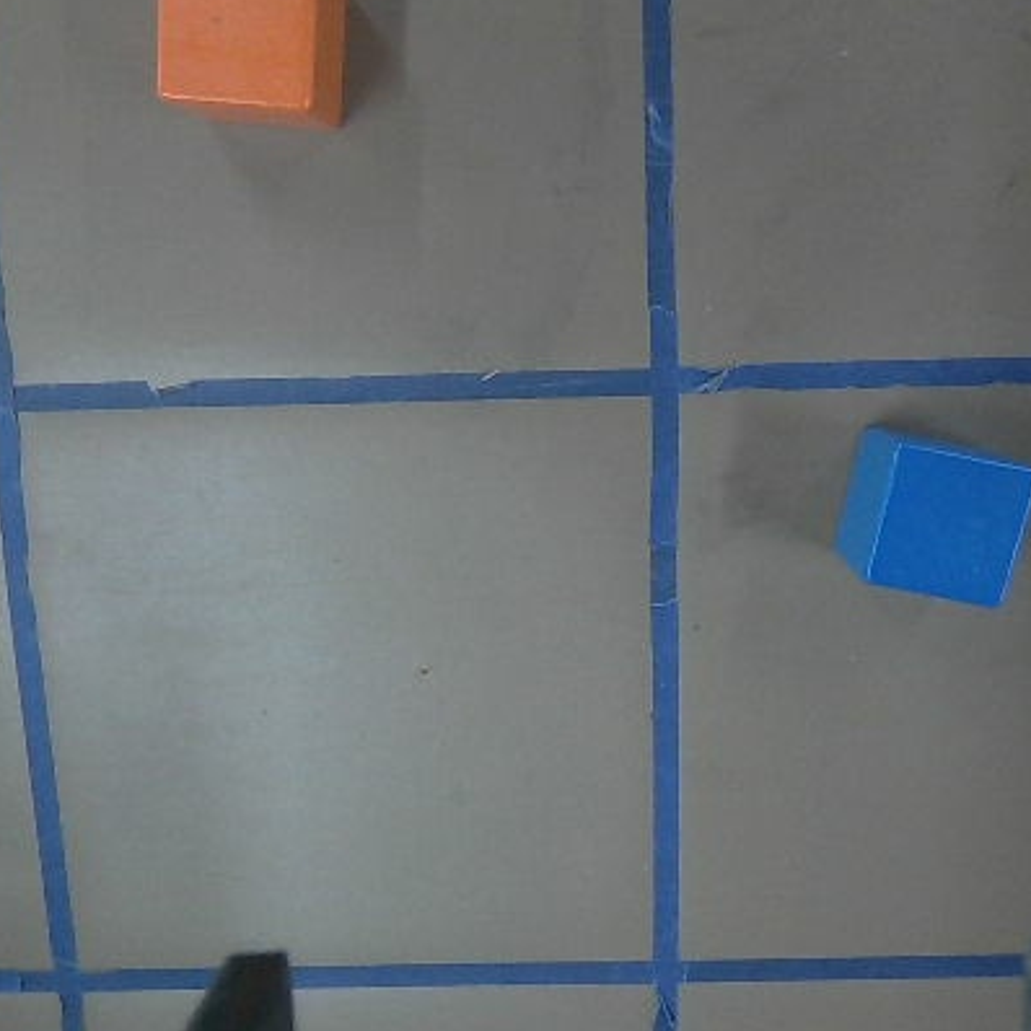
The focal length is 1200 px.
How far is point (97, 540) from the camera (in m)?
0.45
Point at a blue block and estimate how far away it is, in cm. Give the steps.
Pixel: (933, 524)
Edges: (849, 498), (1022, 541)
Span in the image = √((1022 - 849)² + (541 - 498)²) = 178 px
Real span ≈ 6.0 cm
Distance = focal length · real span / span in the image = 1200 · 6.0 / 178 = 40.4 cm
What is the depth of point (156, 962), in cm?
48.9
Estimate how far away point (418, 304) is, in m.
0.43
